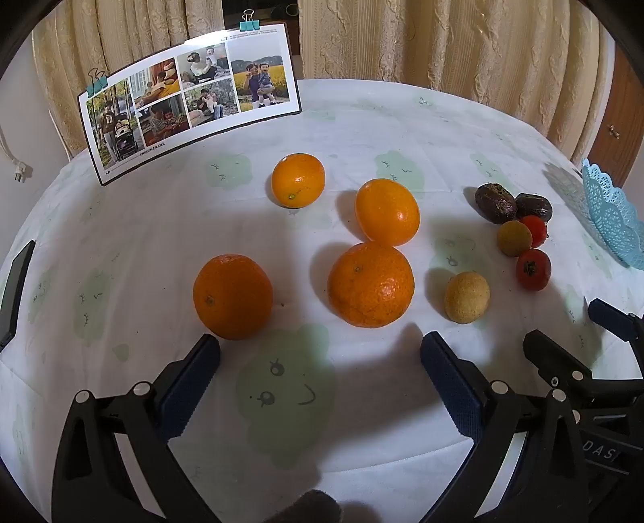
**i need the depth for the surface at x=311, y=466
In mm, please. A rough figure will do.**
Around 79mm.

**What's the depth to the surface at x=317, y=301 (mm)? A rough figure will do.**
Looks like 127mm.

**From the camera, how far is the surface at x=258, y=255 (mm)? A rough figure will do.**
146mm or so.

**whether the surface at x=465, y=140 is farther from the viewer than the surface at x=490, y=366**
yep

